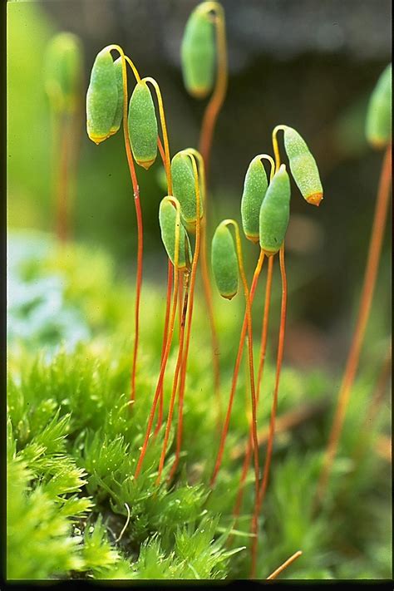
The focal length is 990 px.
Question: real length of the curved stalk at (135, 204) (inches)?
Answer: 0.6 inches.

